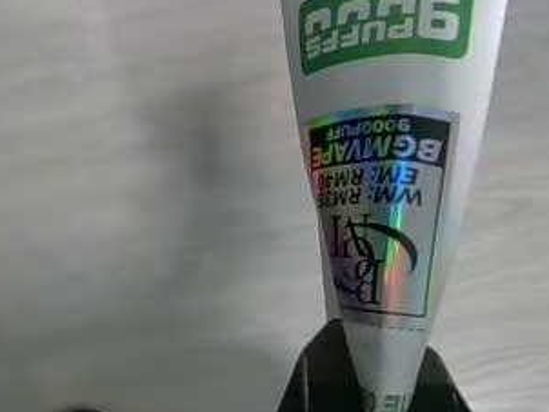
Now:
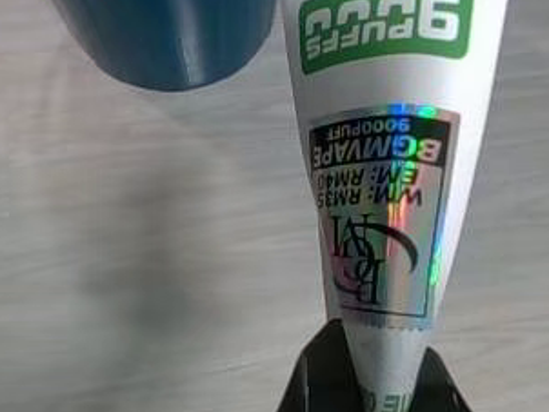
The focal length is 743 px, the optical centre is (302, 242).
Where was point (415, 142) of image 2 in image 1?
moved
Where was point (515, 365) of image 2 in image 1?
out of view
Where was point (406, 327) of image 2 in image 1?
moved
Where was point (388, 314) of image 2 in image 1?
moved
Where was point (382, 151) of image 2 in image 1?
moved
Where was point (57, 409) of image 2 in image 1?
[146, 268]
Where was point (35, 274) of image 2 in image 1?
[115, 136]
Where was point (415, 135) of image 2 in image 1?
moved
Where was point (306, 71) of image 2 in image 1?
on the gripper
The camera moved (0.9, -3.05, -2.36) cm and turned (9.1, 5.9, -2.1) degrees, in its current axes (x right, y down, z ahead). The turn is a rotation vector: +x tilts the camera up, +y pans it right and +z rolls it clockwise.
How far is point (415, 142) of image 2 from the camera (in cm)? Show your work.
In image 1: it moved, so can't triangulate
Depth by eye ≈ 7.1 cm
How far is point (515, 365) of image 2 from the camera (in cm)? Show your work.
In image 1: out of view, so can't triangulate
Depth by eye ≈ 71.3 cm
